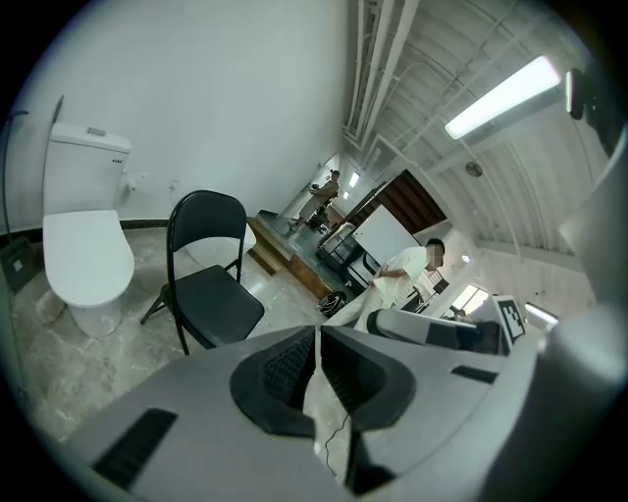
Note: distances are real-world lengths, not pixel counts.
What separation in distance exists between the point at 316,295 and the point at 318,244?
2.306 m

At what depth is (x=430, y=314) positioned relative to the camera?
2417 millimetres

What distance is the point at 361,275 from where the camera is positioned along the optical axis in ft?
10.608

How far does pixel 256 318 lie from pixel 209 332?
0.265 m

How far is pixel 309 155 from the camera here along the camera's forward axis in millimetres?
2356

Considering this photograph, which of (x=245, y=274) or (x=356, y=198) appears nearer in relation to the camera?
(x=245, y=274)

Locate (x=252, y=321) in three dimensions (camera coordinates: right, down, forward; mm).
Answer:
(-323, 340, 674)

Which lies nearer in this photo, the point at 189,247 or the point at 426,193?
the point at 189,247

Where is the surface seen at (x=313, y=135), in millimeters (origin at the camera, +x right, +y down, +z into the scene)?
(-52, -1811, 1920)

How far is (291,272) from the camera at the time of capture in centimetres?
242.4

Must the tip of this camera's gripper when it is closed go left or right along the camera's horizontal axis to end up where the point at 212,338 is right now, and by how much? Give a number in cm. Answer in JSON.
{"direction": "left", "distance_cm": 41.2}

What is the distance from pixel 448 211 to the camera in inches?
82.55

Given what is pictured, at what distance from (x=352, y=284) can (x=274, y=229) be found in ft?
6.282

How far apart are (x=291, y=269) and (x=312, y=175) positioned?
222.5 cm

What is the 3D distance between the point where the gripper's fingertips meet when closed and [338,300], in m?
2.129

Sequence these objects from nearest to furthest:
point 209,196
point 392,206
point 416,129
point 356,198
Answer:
point 209,196, point 416,129, point 392,206, point 356,198

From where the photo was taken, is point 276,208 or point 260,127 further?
point 276,208

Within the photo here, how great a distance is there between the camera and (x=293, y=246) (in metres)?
2.661

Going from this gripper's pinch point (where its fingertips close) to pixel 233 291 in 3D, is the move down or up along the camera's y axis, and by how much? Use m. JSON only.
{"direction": "down", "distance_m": 0.153}

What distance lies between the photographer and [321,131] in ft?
6.483

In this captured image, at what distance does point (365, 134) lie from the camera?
2.096 m

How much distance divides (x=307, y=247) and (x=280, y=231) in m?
0.832

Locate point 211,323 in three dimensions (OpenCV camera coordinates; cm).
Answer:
(-43.7, 28.8, 50.6)

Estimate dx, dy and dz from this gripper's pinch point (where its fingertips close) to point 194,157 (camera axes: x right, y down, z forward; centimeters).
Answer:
(-97.5, -82.0, 74.2)

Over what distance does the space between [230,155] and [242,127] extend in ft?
0.937

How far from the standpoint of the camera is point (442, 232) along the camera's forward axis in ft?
8.034

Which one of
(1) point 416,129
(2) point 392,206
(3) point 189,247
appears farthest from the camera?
(2) point 392,206
